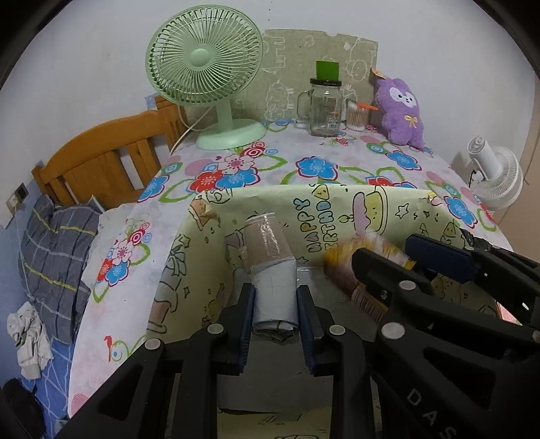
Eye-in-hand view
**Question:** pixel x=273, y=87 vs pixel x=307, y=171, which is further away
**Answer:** pixel x=273, y=87

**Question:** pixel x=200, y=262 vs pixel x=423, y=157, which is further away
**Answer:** pixel x=423, y=157

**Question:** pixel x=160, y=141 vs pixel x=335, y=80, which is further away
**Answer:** pixel x=160, y=141

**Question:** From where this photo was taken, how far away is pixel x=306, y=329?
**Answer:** roughly 0.080 m

